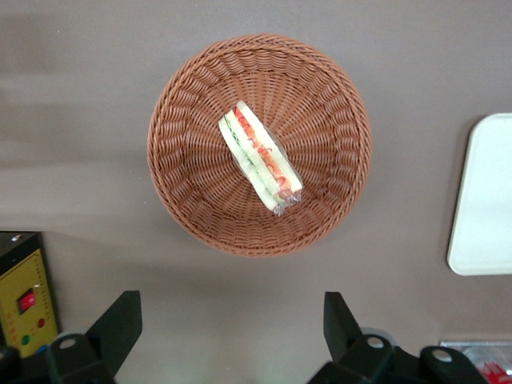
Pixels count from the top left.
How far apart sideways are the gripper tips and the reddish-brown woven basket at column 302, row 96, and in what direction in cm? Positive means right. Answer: 7.5
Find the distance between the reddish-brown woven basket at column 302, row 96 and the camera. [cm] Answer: 42.3
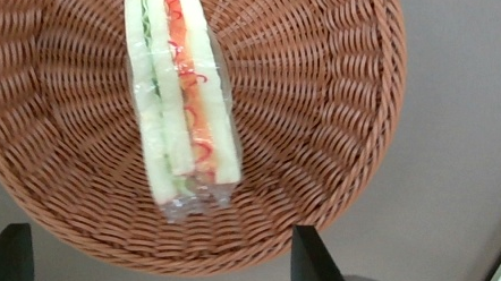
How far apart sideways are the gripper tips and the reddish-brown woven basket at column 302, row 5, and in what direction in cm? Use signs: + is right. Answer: 8.7
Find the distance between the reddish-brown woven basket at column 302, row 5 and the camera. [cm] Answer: 31.4
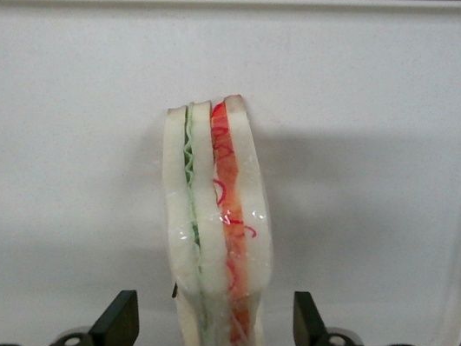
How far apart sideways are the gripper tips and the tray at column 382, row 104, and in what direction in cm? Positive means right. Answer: 10.0
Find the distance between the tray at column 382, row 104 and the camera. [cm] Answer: 21.1
